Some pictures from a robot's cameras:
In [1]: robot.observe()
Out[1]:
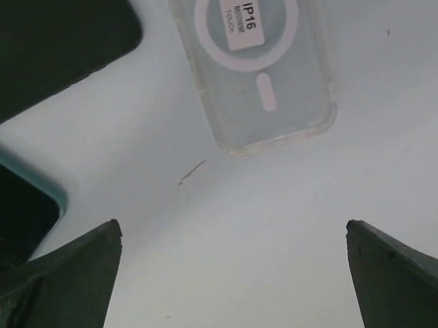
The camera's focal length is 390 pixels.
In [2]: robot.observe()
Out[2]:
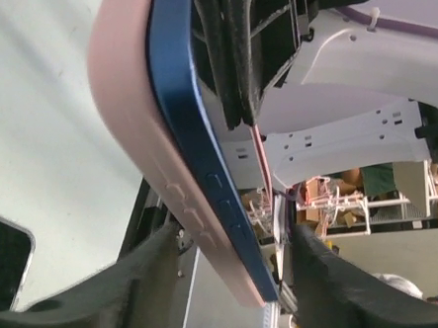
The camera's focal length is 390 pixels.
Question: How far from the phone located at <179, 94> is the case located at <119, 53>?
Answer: ~14 millimeters

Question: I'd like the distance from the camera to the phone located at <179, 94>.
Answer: ~74 millimeters

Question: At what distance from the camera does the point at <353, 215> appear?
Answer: ~4276 millimeters

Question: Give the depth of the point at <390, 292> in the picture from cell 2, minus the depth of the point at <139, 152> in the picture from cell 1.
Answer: -176 millimeters

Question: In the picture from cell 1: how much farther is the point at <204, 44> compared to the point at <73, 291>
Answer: ~122 millimeters

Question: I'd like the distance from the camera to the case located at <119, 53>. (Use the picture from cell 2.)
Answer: ~75 millimeters

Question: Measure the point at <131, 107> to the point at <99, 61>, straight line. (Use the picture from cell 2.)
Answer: ~11 millimeters

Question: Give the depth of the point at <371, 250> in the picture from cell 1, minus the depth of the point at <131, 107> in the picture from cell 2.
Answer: 42 millimeters

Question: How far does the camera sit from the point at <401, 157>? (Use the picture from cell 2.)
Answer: ~426 millimeters

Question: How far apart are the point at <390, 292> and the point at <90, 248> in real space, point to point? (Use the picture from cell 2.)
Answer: ~371 millimeters

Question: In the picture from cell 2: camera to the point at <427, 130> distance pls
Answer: ~394 millimeters

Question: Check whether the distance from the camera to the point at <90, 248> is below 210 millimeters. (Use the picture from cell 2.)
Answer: No

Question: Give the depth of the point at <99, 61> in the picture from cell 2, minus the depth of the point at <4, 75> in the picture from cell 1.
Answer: -160 millimeters

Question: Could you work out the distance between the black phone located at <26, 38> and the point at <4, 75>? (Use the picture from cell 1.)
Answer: ~27 millimeters

